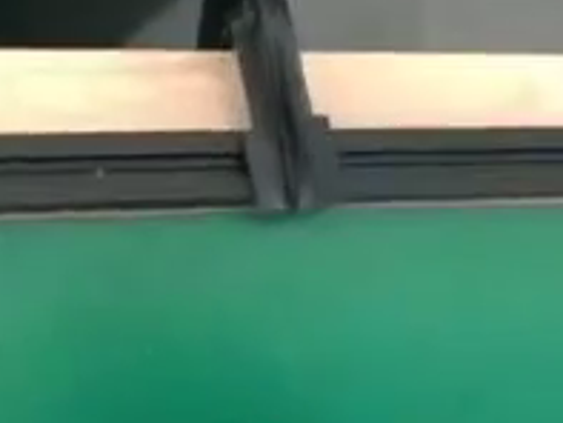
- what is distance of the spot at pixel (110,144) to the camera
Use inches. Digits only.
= 10.2
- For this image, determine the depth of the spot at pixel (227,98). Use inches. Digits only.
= 10.7
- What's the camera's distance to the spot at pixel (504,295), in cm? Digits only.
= 29.3
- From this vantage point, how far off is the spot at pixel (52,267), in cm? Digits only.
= 26.6
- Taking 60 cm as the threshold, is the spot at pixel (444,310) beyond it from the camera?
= No.
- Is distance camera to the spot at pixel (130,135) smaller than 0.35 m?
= Yes.
